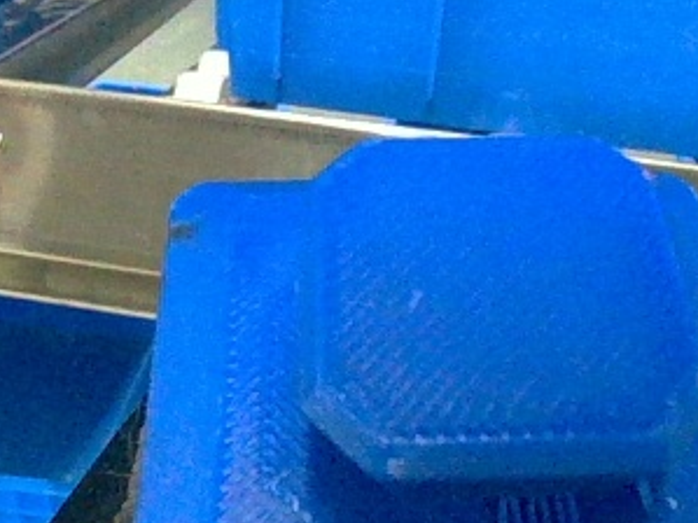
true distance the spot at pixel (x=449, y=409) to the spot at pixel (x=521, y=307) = 0.010 m.
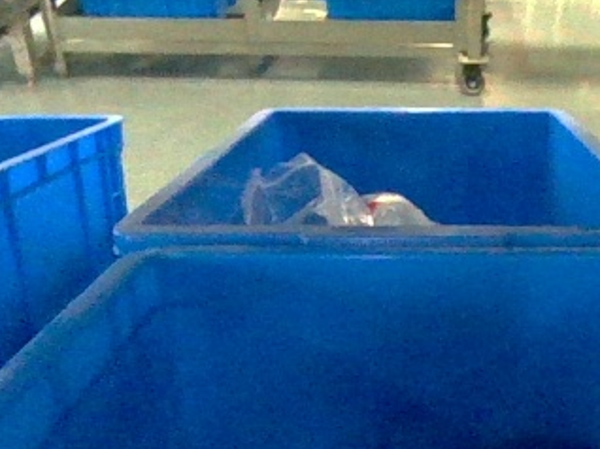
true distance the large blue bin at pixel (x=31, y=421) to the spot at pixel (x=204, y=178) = 0.337 m.
